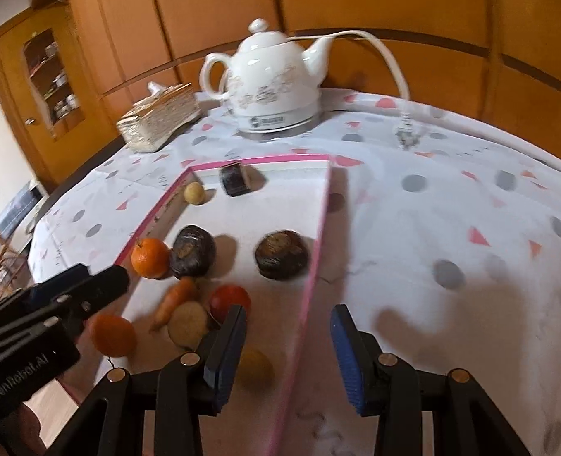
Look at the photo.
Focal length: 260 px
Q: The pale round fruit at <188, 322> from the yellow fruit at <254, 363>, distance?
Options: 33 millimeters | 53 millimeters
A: 53 millimeters
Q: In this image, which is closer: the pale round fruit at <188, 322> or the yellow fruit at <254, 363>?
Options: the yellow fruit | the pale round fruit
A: the yellow fruit
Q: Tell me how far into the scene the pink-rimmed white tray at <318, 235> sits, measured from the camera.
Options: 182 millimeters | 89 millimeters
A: 182 millimeters
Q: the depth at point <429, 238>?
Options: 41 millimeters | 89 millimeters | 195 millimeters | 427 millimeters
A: 195 millimeters
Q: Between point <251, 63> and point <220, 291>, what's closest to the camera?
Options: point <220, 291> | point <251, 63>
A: point <220, 291>
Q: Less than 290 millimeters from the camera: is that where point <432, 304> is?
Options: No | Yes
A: Yes
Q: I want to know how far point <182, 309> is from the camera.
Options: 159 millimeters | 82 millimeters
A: 159 millimeters
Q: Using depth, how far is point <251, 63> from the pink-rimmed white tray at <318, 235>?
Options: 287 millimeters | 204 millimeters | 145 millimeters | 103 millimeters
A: 287 millimeters
